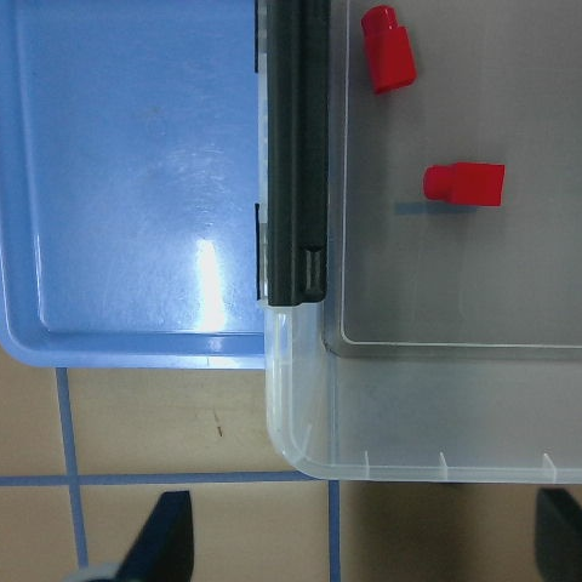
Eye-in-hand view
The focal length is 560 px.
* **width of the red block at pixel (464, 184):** 3.1 centimetres
